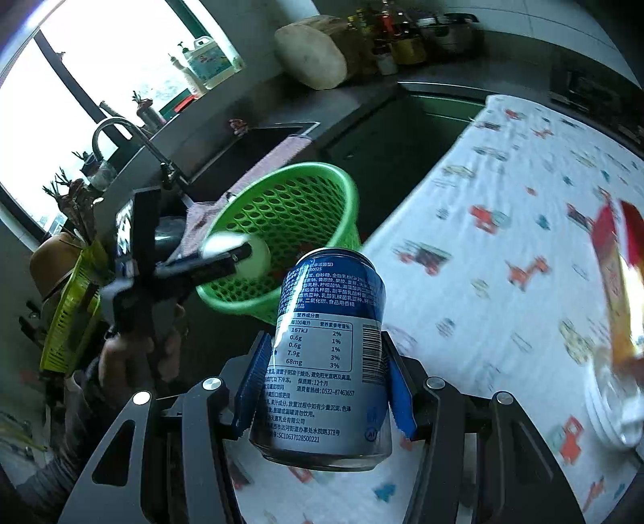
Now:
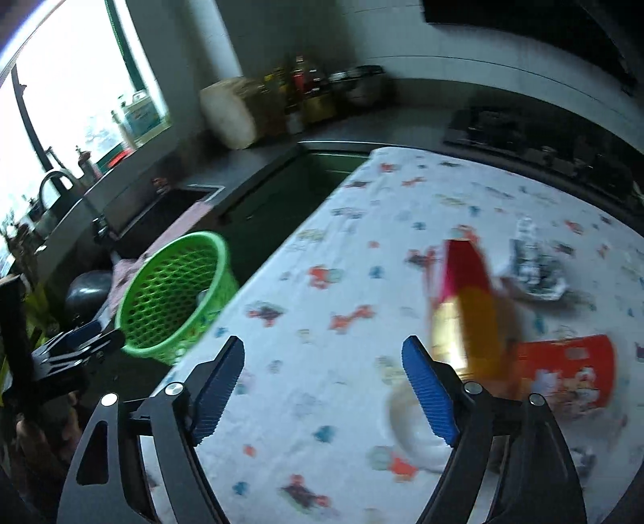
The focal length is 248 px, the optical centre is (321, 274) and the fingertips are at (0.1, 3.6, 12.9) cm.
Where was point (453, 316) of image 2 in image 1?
[643, 279]
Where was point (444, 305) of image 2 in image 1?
[634, 267]
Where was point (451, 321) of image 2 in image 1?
[641, 287]
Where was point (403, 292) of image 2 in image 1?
[572, 249]
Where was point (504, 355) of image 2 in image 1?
out of view
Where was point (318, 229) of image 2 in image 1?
[464, 166]
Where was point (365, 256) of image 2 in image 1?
[525, 202]
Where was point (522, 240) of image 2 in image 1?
out of view
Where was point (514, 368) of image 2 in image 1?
out of view
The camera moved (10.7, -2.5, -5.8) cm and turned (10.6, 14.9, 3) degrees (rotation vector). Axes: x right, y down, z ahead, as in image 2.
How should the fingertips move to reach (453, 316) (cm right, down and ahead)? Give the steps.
In image 1: (643, 279)
Lens distortion: too large to triangulate
Estimated depth ~ 16.5 cm
Right of the camera ~ 9.9 cm
Down from the camera ~ 3.1 cm
From the fingertips = (right, down, depth) - fingertips = (9.9, 3.1, 16.5) - (0.1, 3.6, 12.9) = (9.8, -0.5, 3.6) cm
Between the fingers? no
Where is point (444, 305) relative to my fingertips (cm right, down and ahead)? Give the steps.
In image 1: (634, 267)
Lens distortion: too large to triangulate
Estimated depth ~ 17.6 cm
Right of the camera ~ 9.6 cm
Down from the camera ~ 2.4 cm
From the fingertips = (right, down, depth) - fingertips = (9.6, 2.4, 17.6) - (0.1, 3.6, 12.9) = (9.5, -1.2, 4.7) cm
Between the fingers? no
